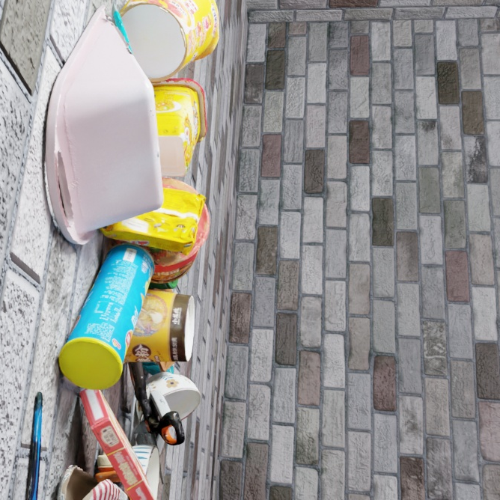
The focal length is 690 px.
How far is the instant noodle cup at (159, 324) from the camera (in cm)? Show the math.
Edge pixels: (162, 290), (162, 368)
Real size across the line of sight ≈ 11.1 cm
Size in pixels = 368 - 290 = 78 px
Distance = focal length × real size / size in pixels = 690 × 11.1 / 78 = 98.2 cm
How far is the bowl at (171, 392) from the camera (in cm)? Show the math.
Edge pixels: (147, 395), (201, 395)
Real size across the line of sight ≈ 9.2 cm
Size in pixels = 201 - 147 = 54 px
Distance = focal length × real size / size in pixels = 690 × 9.2 / 54 = 117.6 cm
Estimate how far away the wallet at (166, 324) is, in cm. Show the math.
Edge pixels: (162, 290), (162, 369)
Real size across the line of sight ≈ 13.4 cm
Size in pixels = 369 - 290 = 79 px
Distance = focal length × real size / size in pixels = 690 × 13.4 / 79 = 117.0 cm
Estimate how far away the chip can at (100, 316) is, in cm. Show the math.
Edge pixels: (127, 244), (83, 388)
Real size across the line of sight ≈ 18.4 cm
Size in pixels = √((127 - 83)² + (388 - 244)²) = 151 px
Distance = focal length × real size / size in pixels = 690 × 18.4 / 151 = 84.1 cm
